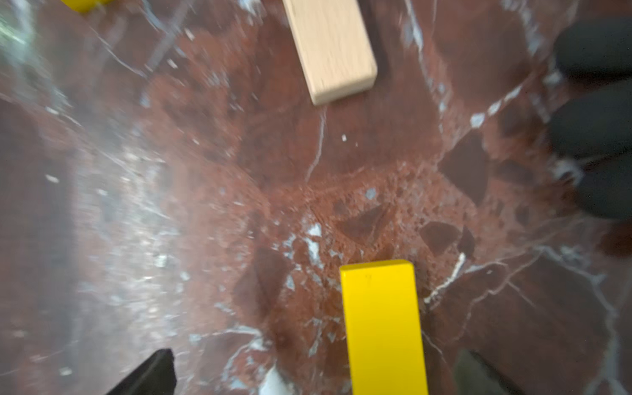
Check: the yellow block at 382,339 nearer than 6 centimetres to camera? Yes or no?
No.
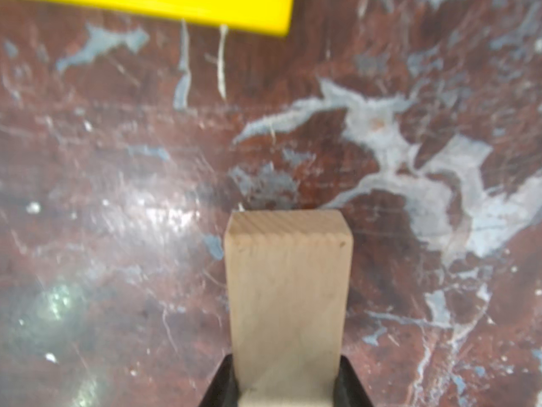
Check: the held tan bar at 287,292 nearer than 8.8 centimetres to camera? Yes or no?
Yes.
